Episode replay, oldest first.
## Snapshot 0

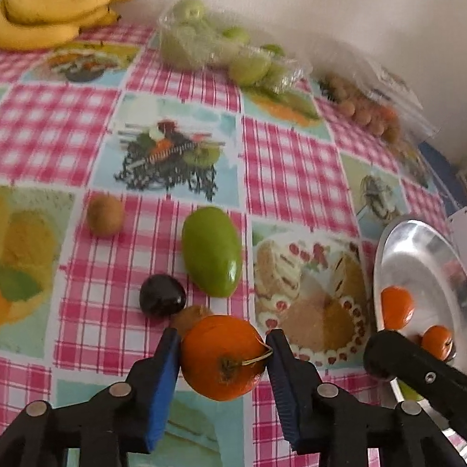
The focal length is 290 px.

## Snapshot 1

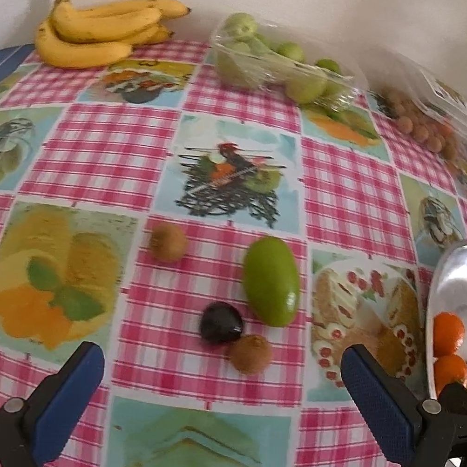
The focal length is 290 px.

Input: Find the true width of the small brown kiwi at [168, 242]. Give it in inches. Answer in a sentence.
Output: My estimate is 1.0 inches.
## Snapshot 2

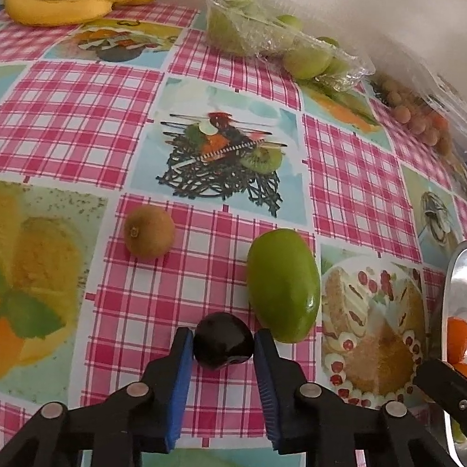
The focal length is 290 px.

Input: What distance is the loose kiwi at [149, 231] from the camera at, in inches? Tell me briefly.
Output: 4.8 inches or so.
